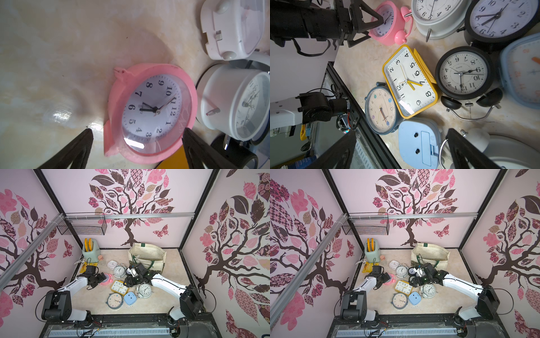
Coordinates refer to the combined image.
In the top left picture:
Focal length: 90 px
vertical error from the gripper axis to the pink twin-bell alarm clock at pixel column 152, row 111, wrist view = up: 0.014 m
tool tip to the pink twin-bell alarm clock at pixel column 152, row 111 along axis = 0.016 m
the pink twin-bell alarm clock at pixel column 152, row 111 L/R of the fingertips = right
